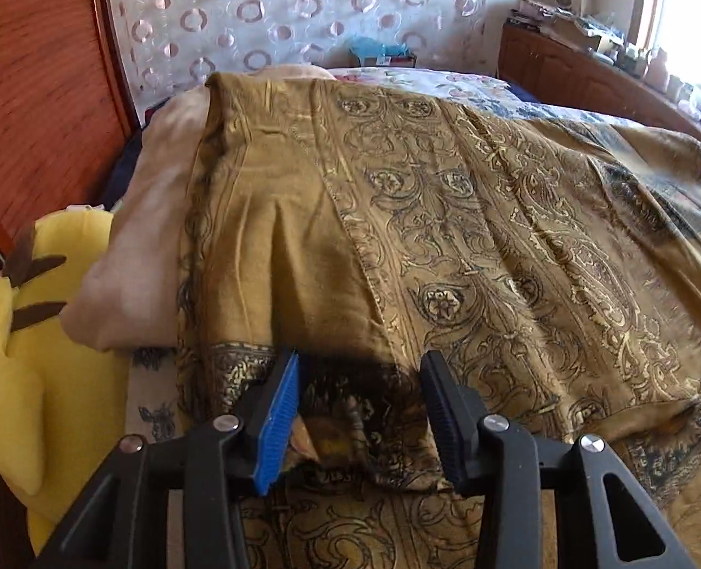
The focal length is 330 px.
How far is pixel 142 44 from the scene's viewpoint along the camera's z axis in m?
1.223

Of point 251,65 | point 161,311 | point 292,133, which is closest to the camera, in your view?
point 161,311

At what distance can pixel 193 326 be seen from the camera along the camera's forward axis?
0.113 meters

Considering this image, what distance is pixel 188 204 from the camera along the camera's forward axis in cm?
14.1

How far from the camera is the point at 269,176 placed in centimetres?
14.6

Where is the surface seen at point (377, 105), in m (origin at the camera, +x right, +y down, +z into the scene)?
(0.017, -0.119, 0.198)

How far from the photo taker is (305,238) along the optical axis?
13.3 cm

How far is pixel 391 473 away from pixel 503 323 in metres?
0.076

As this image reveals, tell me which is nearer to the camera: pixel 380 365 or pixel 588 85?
pixel 380 365

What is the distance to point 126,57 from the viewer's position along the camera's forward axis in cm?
124.4

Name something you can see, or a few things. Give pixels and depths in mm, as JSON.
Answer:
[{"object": "mustard cloth", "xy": [502, 251], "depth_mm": 159}]

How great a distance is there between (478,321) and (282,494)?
103mm

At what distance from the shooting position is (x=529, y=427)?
0.102m

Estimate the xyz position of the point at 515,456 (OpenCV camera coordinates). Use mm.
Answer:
(37, 39, 61)

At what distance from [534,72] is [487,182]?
6.601ft

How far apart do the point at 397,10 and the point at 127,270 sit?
2.060 m

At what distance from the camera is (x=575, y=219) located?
6.92 inches

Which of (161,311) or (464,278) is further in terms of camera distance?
(464,278)
